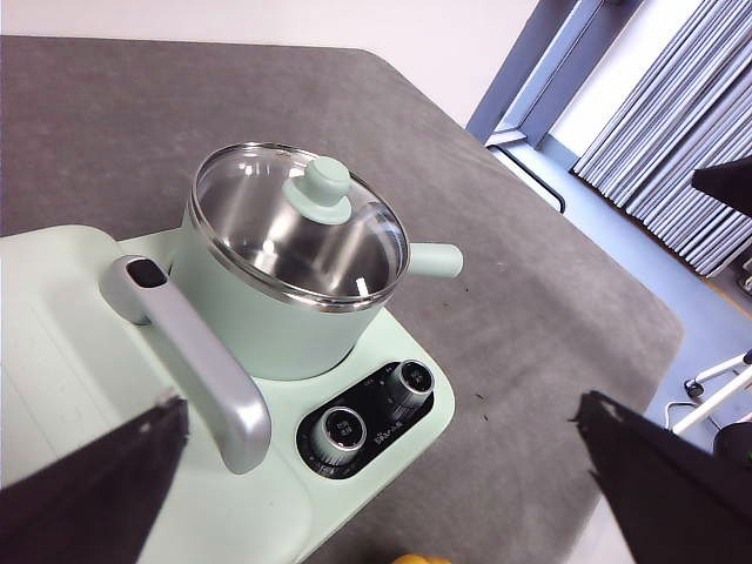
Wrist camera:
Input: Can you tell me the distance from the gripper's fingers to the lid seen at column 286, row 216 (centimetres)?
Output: My estimate: 24.6 centimetres.
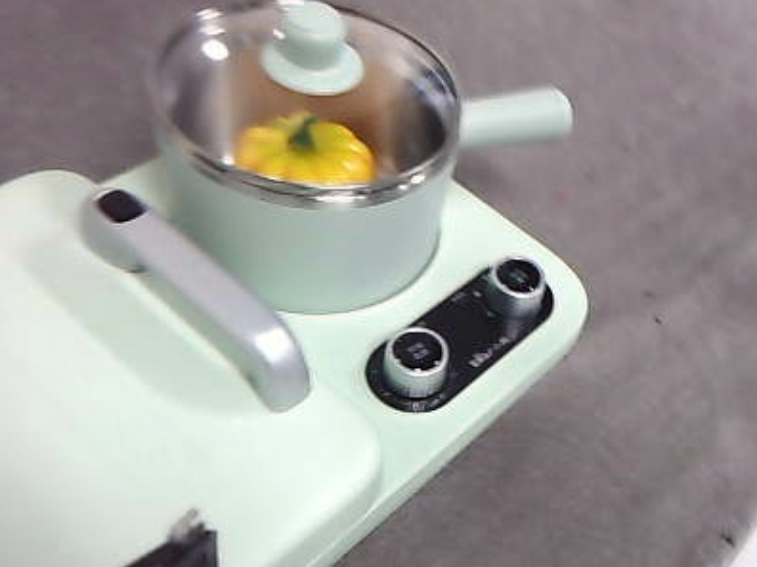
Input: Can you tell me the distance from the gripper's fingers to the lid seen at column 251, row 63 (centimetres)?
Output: My estimate: 39.5 centimetres.
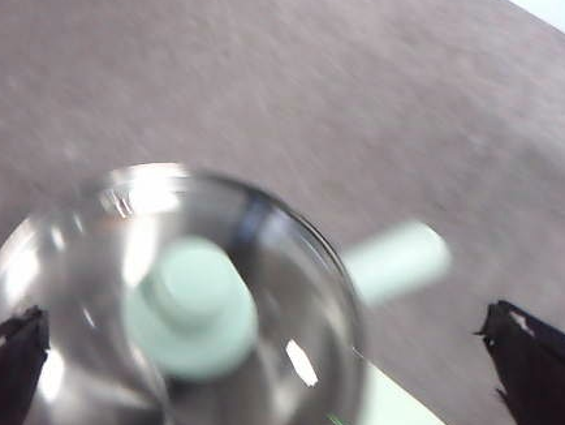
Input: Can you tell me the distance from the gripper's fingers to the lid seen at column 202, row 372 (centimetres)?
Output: My estimate: 10.7 centimetres.
